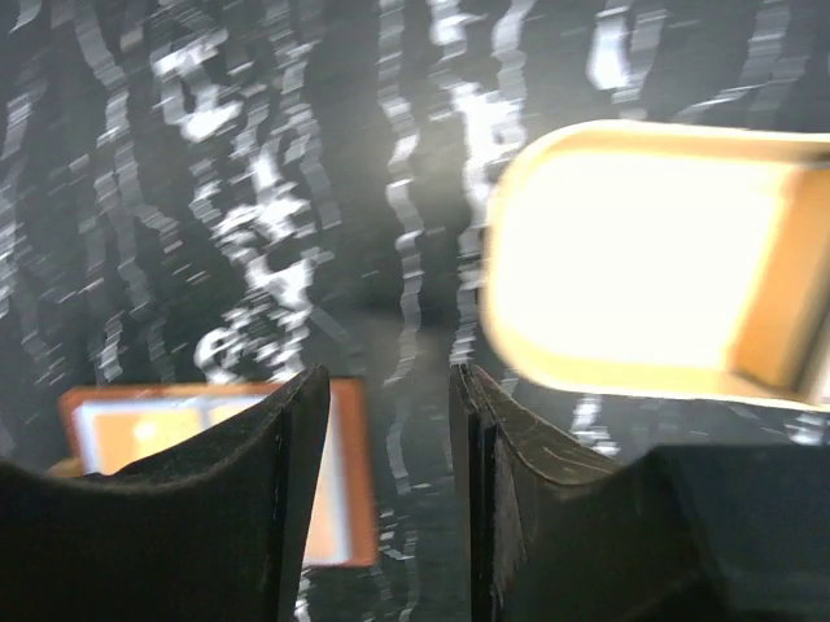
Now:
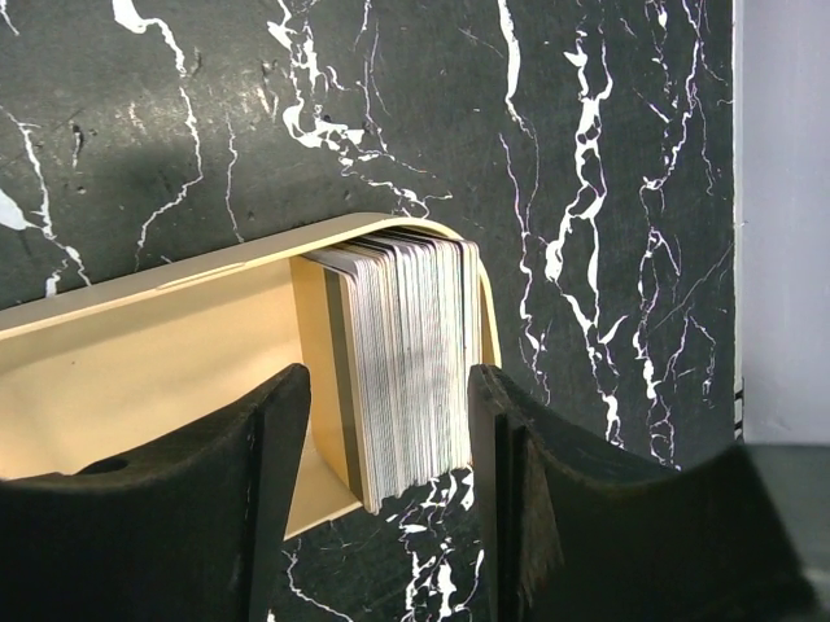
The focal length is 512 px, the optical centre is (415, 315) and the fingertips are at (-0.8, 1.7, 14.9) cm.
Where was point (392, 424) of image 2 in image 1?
out of view
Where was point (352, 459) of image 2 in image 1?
[797, 357]
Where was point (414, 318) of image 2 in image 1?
out of view
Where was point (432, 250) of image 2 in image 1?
out of view
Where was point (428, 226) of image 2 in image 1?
out of view
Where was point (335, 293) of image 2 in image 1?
out of view
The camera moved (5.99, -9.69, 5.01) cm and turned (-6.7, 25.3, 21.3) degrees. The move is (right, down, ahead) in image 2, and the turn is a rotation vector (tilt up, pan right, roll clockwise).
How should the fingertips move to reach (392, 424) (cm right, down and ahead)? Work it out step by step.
Match in image 1: out of view, so can't triangulate
Estimated depth ≈ 17.1 cm
Right of the camera = (x - centre x) * depth / focal length = (392 - 415) * 17.1 / 512 = -0.8 cm
Down from the camera = (y - centre y) * depth / focal length = (424 - 315) * 17.1 / 512 = 3.6 cm
Offset = (right, down, depth) - fingertips = (-0.8, 3.6, 17.1) - (-0.8, 1.7, 14.9) = (0.0, 1.9, 2.2) cm
Would closing now pinch that exact spot? no
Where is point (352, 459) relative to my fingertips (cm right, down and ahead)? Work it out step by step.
Match in image 1: (797, 357)
Lens distortion: small
With the camera's turn undone = (797, 357) rotated by (6.7, -25.3, -21.3) degrees = (506, 216)
Disparity in y = 216 - 459 = -243 px
Pixels from centre = 216 - 315 = -99 px
Depth = (focal length * move down - pixels from centre * move ahead) / disparity = (512 * (-9.69) - (-99) * 5.01) / (-243) = (-4961.28 - (-495.99)) / (-243) = -4465.29 / (-243) = 18.4 cm
Right of the camera = (x - centre x) * depth / focal length = (352 - 415) * 18.4 / 512 = -2.3 cm
Down from the camera = (y - centre y) * depth / focal length = (459 - 315) * 18.4 / 512 = 5.2 cm
Offset = (right, down, depth) - fingertips = (-2.3, 5.2, 18.4) - (-0.8, 1.7, 14.9) = (-1.5, 3.5, 3.5) cm
Would closing now pinch that exact spot? no
